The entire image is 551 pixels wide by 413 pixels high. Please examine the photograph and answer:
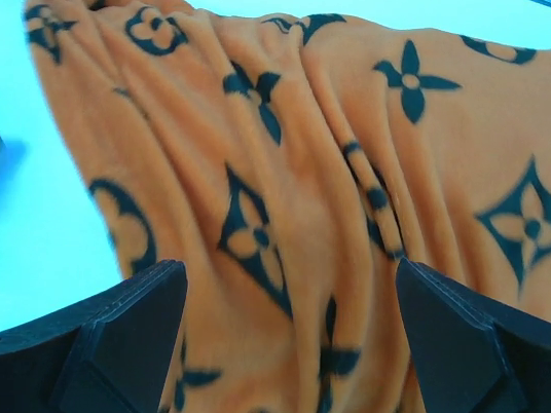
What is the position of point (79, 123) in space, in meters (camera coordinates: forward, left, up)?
(0.232, 0.110, 0.047)

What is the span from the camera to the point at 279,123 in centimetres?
22.2

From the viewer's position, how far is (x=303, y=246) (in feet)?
0.668

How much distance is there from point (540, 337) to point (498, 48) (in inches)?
9.58

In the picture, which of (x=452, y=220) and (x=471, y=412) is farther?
(x=452, y=220)

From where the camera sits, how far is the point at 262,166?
0.692 feet

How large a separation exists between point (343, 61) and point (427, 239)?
0.113 metres

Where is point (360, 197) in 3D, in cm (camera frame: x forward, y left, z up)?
(20.7, -4.4, 0.4)

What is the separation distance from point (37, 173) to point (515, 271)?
10.42 inches

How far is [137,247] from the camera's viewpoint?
0.212 m

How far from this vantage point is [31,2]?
27.4 cm

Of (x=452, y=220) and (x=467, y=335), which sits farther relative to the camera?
(x=452, y=220)

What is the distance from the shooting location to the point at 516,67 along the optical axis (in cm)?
24.7

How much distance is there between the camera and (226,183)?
215mm

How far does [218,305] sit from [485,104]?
188mm

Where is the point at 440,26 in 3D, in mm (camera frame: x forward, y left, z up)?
(428, -178, 194)

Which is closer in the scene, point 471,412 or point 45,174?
point 471,412

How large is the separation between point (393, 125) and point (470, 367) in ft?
0.512

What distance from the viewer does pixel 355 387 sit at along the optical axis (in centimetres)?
20.9

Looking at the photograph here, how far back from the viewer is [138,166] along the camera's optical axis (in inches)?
8.59
